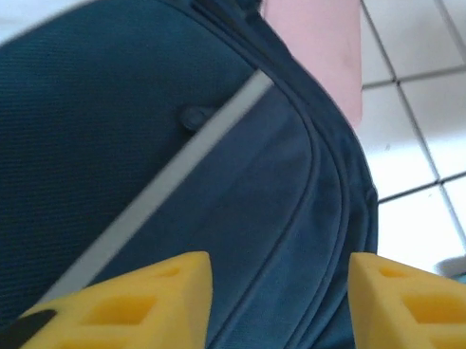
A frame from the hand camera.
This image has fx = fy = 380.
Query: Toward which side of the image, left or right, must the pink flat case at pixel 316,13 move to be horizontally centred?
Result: left
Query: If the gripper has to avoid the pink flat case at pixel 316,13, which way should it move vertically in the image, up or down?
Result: down
